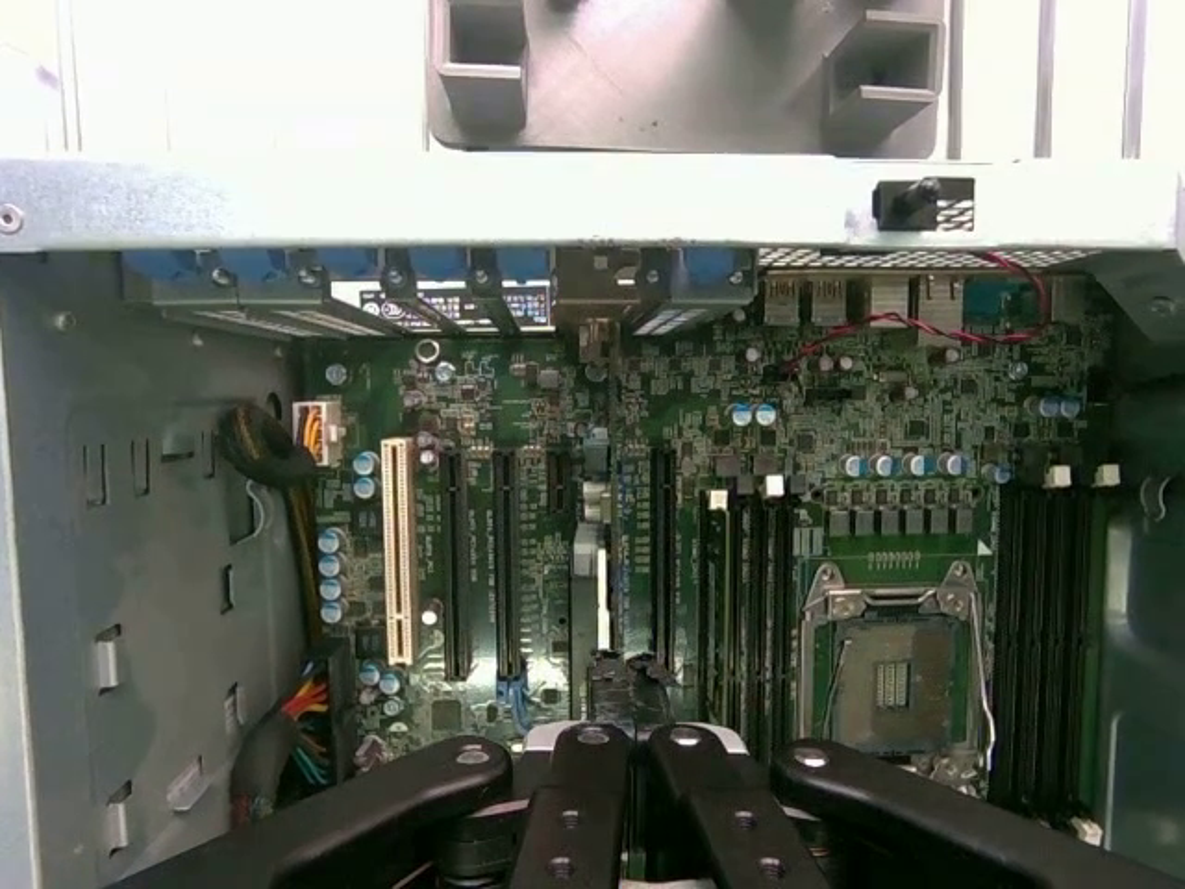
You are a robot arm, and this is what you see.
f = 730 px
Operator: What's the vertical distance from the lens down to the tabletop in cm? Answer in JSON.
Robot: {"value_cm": 28.9}
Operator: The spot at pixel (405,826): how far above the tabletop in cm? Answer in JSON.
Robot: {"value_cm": 19.5}
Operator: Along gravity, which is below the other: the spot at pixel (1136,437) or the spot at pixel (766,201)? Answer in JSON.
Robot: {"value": "spot at pixel (1136,437)"}
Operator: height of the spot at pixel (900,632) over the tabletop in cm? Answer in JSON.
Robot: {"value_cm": 0.0}
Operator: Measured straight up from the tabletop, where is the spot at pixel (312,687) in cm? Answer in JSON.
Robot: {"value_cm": 2.3}
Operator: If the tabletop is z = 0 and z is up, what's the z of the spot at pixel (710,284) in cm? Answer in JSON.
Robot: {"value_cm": 11.7}
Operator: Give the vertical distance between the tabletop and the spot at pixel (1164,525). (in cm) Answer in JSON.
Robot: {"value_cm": 2.6}
